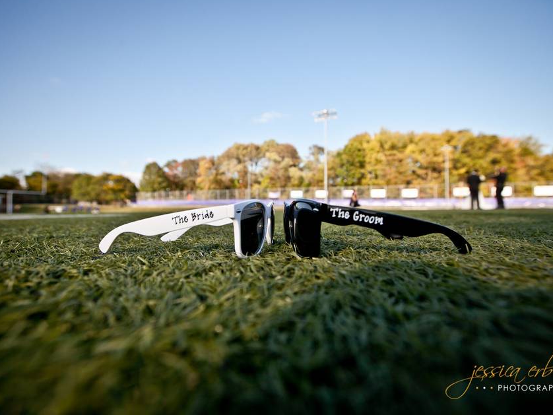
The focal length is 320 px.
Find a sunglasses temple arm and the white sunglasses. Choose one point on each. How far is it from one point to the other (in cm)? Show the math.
Sunglasses temple arm: at (395, 225), depth ≈ 27.4 cm
White sunglasses: at (221, 215), depth ≈ 29.6 cm
Difference across the image ≈ 15.2 cm
Depth difference = 29.6 − 27.4 = 2.2 cm
Distance = √(difference across the image² + depth difference²) = √(15.2² + 2.2²) = 15.4 cm
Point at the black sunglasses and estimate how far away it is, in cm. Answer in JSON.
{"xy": [383, 223], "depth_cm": 27.4}
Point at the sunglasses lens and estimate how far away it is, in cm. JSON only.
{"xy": [306, 230], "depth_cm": 28.6}
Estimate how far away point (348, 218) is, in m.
0.279
